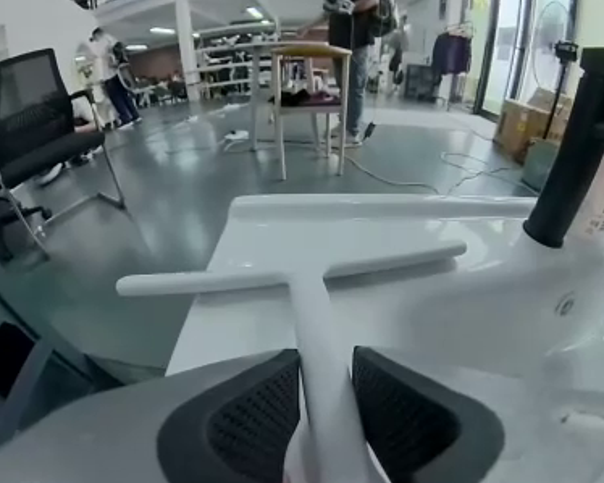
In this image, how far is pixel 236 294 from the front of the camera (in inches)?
5.84

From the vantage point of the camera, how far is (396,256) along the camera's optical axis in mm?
156

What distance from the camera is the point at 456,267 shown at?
0.15 meters

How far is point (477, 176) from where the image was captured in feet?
4.57

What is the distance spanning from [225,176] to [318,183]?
0.58 metres

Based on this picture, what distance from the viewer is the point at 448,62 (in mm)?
2905

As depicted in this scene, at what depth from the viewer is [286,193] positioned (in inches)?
49.57

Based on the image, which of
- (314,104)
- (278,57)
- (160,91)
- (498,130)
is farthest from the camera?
(160,91)

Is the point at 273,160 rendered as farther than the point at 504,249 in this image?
Yes

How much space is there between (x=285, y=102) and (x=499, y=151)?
2.11 m

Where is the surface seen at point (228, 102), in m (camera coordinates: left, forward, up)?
(1.316, 3.829, 2.383)

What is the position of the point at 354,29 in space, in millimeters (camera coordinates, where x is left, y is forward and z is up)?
(-320, 1278, 1413)

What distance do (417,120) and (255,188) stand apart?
7.867 feet

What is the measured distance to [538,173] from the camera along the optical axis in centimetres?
122.5

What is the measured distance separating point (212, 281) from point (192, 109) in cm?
449.1

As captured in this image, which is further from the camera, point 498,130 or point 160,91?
point 160,91

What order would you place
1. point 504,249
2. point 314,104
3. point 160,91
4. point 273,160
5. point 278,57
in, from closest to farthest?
point 504,249 < point 278,57 < point 314,104 < point 273,160 < point 160,91

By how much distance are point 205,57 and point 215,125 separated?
331.4 cm

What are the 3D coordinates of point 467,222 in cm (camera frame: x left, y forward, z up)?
(-14.4, 18.5, 1.6)

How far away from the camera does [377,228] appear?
18.0cm

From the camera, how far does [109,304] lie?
2.441ft

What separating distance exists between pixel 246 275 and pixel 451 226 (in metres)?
0.16

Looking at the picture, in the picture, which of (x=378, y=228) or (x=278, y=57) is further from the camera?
(x=278, y=57)
